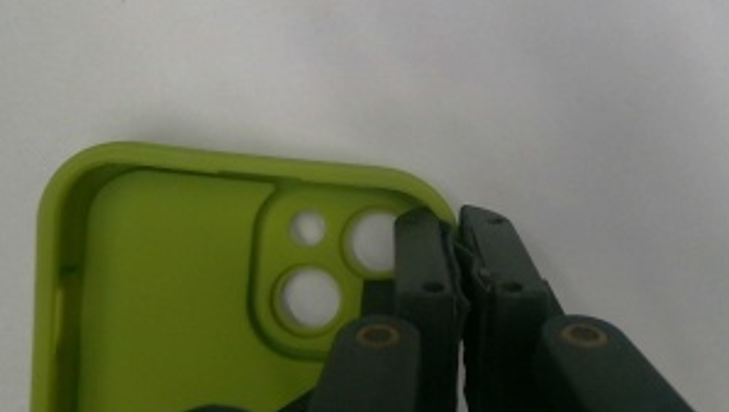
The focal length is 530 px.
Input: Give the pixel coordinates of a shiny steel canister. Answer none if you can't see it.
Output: none
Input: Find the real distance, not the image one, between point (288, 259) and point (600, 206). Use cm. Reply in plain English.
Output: The estimated distance from point (600, 206) to point (288, 259) is 6.7 cm.
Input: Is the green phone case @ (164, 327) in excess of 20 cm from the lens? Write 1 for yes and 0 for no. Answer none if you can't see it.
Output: 0
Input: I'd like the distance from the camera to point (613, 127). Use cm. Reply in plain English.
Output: From the lens, point (613, 127) is about 11.0 cm away.
